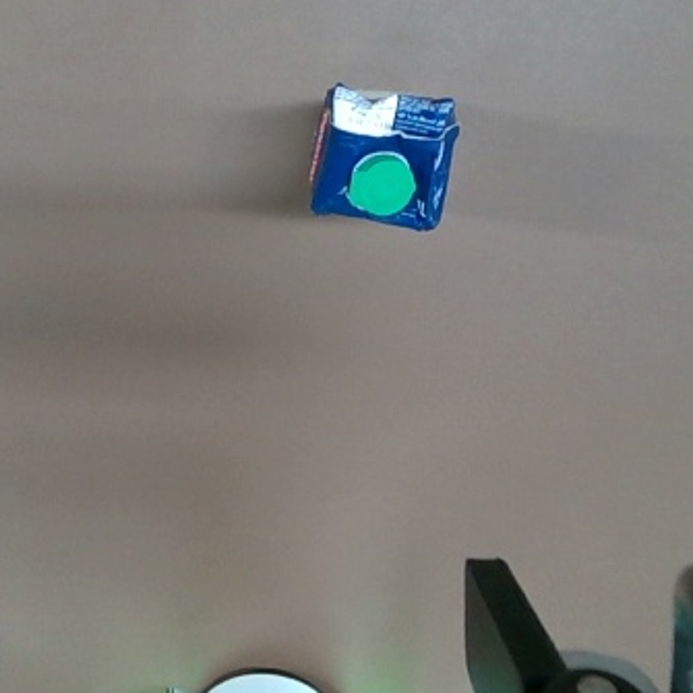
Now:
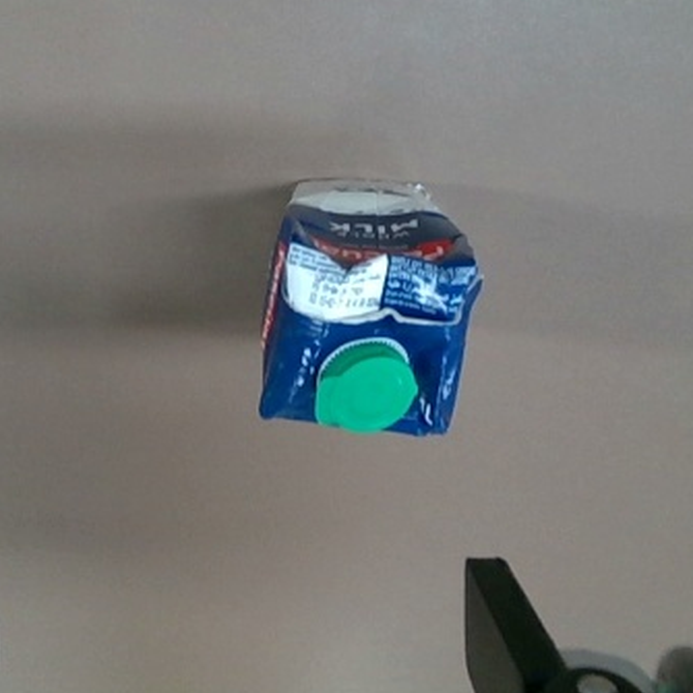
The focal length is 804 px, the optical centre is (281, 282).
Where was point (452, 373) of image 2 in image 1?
[439, 190]
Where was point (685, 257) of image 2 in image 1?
[622, 161]
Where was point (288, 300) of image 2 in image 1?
[334, 123]
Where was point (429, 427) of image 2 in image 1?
[423, 221]
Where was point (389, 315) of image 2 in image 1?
[398, 134]
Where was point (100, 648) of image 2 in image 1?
[161, 479]
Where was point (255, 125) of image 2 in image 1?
[300, 53]
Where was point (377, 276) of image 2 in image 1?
[391, 107]
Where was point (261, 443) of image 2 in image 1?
[296, 306]
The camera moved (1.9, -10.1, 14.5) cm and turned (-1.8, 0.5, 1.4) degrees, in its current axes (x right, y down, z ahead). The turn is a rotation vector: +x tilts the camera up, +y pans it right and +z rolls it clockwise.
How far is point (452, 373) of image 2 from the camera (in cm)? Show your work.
Match in image 1: (439, 190)
Lens distortion: small
Without the rotation = (439, 190) rotated by (1.8, -0.5, -1.4) degrees = (430, 161)
Disparity in y = 161 - 373 = -212 px
Pixels from centre = 161 - 282 = -121 px
Depth = (focal length * move down - pixels from centre * move ahead) / disparity = (804 * (-10.1) - (-121) * 14.5) / (-212) = (-8120.4 - (-1754.5)) / (-212) = -6365.9 / (-212) = 30.0 cm
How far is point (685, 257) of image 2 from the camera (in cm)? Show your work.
Match in image 1: (622, 161)
Lens distortion: small
Without the rotation = (622, 161) rotated by (1.8, -0.5, -1.4) degrees = (612, 127)
Disparity in y = 127 - 257 = -130 px
Pixels from centre = 127 - 282 = -155 px
Depth = (focal length * move down - pixels from centre * move ahead) / disparity = (804 * (-10.1) - (-155) * 14.5) / (-130) = (-8120.4 - (-2247.5)) / (-130) = -5872.9 / (-130) = 45.2 cm
